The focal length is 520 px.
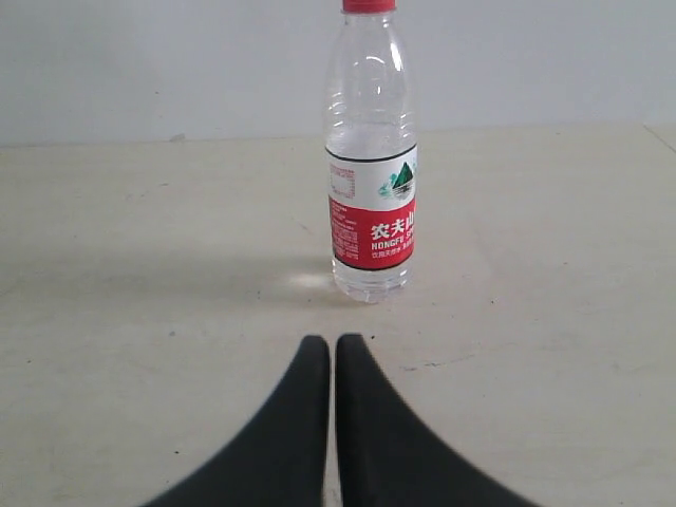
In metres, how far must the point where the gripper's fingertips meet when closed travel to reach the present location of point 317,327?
0.269

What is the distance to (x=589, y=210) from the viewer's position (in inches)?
19.76

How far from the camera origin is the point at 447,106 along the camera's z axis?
2.158 feet

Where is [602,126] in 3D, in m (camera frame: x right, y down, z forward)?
(0.339, -0.133, 0.669)

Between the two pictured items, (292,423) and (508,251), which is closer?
(292,423)

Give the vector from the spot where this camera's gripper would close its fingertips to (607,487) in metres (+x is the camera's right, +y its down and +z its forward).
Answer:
(0.143, 0.103, 0.156)

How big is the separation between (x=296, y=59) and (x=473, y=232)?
30.7 cm

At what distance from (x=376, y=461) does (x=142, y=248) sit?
0.456 metres

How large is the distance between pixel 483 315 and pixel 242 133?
0.421m

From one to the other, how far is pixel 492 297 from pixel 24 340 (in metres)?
0.354

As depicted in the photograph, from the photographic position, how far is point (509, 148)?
2.058 feet

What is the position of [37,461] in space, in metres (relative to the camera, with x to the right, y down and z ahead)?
(-0.174, 0.134, 0.306)

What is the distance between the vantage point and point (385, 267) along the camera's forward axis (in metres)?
0.384

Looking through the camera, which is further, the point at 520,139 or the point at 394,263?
the point at 520,139

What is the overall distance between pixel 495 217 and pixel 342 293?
0.597 feet

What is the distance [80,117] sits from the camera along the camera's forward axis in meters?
0.673

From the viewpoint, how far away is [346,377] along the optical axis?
95mm

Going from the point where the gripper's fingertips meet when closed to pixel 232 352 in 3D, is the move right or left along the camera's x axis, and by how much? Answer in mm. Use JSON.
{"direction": "left", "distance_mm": 73}

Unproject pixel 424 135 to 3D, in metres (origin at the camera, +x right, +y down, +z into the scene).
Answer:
(0.113, -0.122, 0.669)

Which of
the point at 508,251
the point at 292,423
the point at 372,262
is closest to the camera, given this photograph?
the point at 292,423

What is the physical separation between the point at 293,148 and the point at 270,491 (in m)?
0.613

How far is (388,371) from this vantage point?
0.348 m

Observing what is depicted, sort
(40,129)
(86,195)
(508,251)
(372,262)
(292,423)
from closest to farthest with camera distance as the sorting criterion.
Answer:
1. (292,423)
2. (372,262)
3. (508,251)
4. (86,195)
5. (40,129)

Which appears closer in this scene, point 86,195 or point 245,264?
point 245,264

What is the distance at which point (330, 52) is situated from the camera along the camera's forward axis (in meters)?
0.619

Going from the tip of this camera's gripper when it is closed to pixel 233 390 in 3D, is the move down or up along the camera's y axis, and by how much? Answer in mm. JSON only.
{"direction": "down", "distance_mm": 73}

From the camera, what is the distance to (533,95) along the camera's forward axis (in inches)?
25.55
